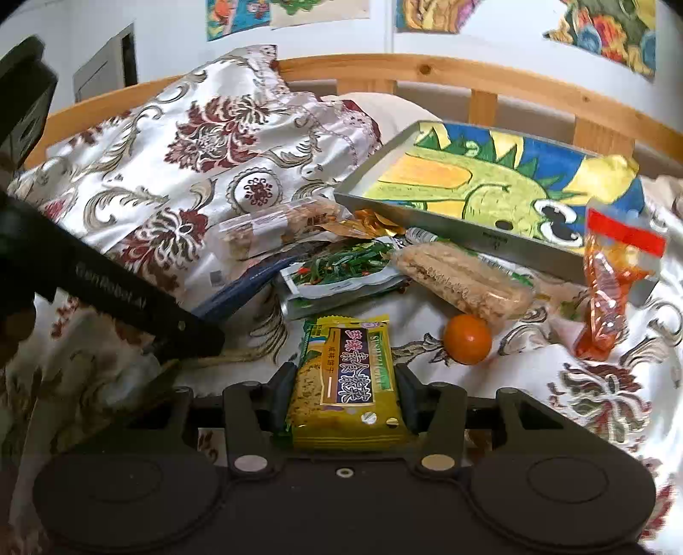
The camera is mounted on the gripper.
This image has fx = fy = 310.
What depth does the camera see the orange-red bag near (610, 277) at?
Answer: Roughly 15.7cm from the viewpoint.
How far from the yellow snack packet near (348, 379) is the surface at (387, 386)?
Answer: ~1.6cm
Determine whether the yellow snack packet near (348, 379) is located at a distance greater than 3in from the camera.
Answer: yes
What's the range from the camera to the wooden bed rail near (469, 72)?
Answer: I'd estimate 40.6cm.
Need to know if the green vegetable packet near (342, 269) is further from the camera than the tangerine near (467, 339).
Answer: yes
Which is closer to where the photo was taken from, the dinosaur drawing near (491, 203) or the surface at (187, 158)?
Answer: The dinosaur drawing near (491, 203) is closer.
